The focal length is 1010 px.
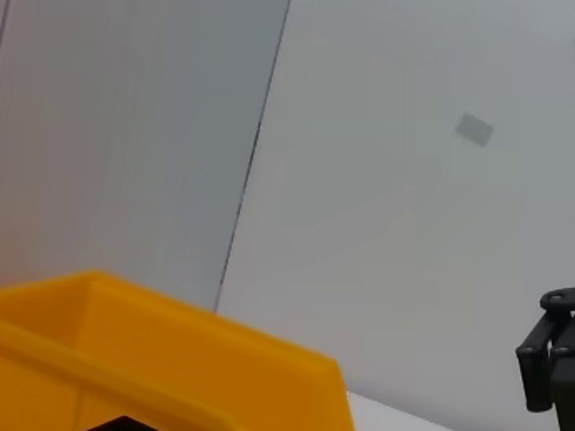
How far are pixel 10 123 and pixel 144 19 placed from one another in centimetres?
14.6

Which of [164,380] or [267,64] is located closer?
[164,380]

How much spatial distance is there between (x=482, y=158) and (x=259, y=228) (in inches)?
8.64

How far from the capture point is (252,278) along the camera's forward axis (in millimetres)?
964

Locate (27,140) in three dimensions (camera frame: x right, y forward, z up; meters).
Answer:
(-0.158, 0.620, 0.046)

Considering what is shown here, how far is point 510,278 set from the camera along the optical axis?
88.3cm

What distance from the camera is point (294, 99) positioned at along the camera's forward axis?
93.4cm

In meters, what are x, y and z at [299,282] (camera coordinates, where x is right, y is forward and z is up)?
(0.011, 0.949, -0.062)

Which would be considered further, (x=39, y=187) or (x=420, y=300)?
(x=420, y=300)

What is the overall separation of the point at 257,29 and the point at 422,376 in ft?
1.124

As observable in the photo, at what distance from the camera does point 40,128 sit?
2.057ft

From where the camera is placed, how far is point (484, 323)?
894mm

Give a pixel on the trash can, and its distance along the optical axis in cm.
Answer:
(145, 416), 51.2 cm

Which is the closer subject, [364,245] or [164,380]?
[164,380]

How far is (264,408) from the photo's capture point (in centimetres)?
62.2

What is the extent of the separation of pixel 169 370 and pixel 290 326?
319mm

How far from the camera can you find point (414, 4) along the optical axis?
889 mm

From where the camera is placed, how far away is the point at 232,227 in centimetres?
95.6
